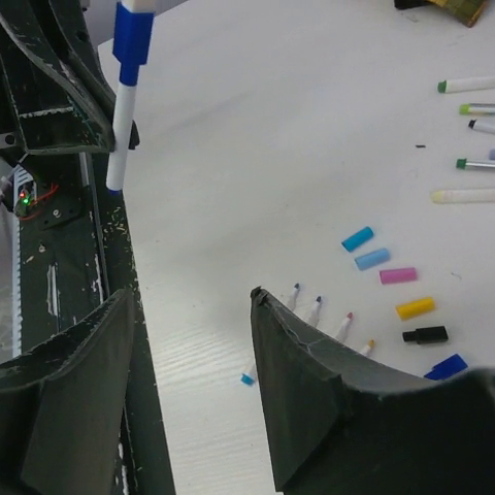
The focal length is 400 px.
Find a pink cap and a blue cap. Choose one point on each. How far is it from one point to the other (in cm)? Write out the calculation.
Pink cap: pixel (399, 275), depth ~ 37.4 cm
Blue cap: pixel (365, 262), depth ~ 39.1 cm
Offset across the image ~ 2.8 cm
Depth offset = 39.1 - 37.4 = 1.7 cm
Total distance = sqrt(offset across the image**2 + depth offset**2) = sqrt(2.8**2 + 1.7**2) = 3.3 cm
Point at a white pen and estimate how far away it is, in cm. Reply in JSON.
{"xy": [347, 322], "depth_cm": 37.4}
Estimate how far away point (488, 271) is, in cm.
35.8
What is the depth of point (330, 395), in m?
0.06
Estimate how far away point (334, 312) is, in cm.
38.6
